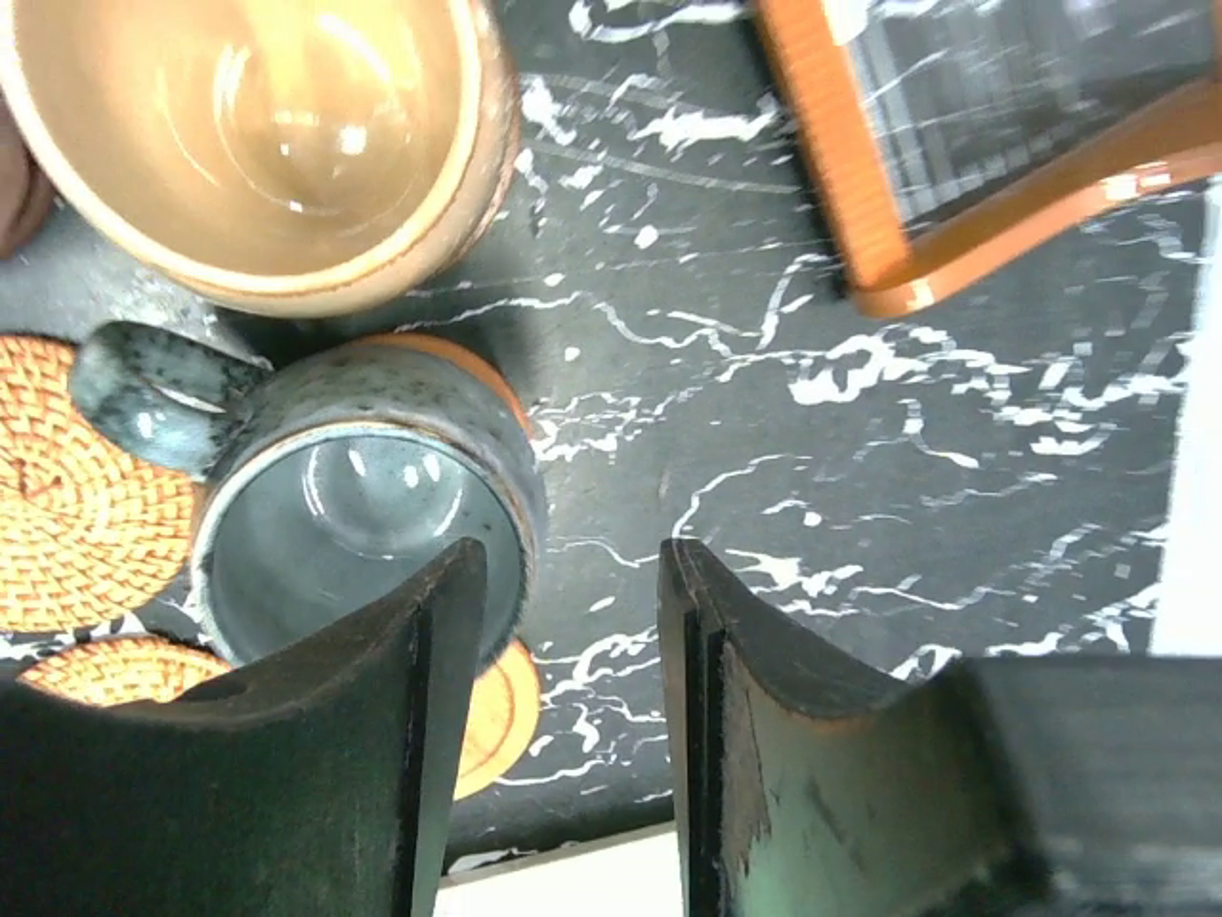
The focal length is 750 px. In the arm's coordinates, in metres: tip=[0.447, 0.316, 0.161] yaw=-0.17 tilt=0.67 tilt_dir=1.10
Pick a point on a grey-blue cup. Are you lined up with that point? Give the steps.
Grey-blue cup: pixel (346, 463)
Where the gripper would land if lowered straight down: (532, 487)
Gap right in the picture ≈ -0.051 m
Gap up in the picture ≈ -0.009 m, ignoring height (the point only appears above the landing spot because of the viewpoint)
Picture right, in the arm's axes = (cos(yaw), sin(yaw)) = (cos(-0.17), sin(-0.17)) = (0.986, -0.169)
Picture up, in the arm's axes = (-sin(yaw), cos(yaw)) = (0.169, 0.986)
Move = gap right · picture right + gap up · picture up = -0.051 · (0.986, -0.169) + (-0.009) · (0.169, 0.986) = (-0.052, 0.000) m
New position = tip + move = (0.447, 0.316) + (-0.052, 0.000) = (0.395, 0.316) m
Distance to move = √((-0.052)² + 0.000²) = 0.052 m
Lined up (within 0.02 m)? 0.052 ≥ 0.02, so no
